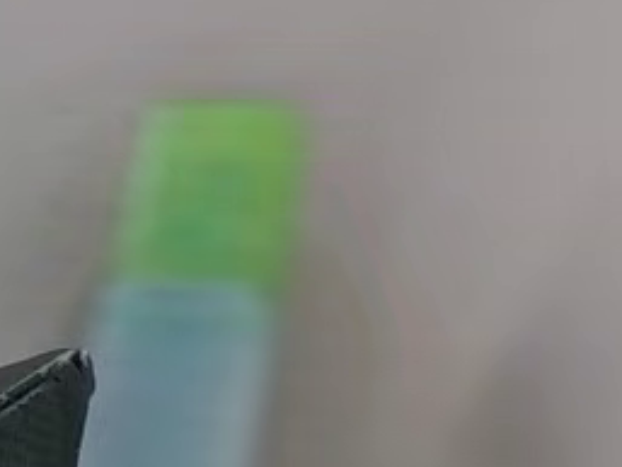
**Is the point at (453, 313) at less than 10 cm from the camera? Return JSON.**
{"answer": false}

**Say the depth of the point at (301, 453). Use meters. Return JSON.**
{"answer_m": 0.144}

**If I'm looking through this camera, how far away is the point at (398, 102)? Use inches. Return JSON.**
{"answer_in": 7.5}

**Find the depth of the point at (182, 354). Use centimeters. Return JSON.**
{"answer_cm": 14.8}

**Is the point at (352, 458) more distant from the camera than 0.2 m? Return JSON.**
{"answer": false}

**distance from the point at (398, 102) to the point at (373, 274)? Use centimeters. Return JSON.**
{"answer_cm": 4.2}

